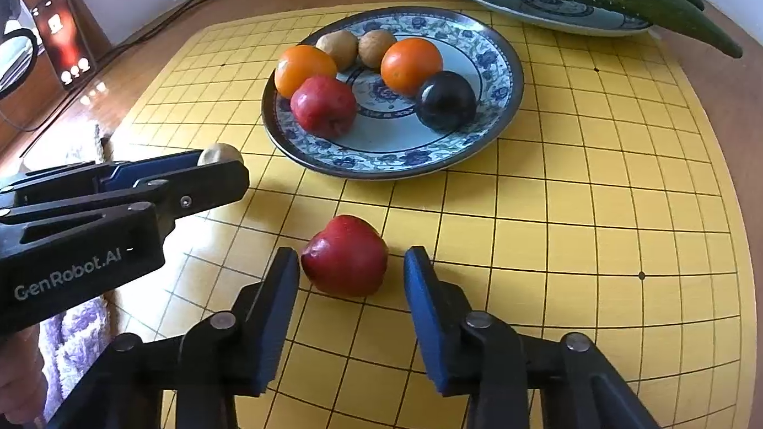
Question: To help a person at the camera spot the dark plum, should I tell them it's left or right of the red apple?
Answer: Right.

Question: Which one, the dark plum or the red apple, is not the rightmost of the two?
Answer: The red apple.

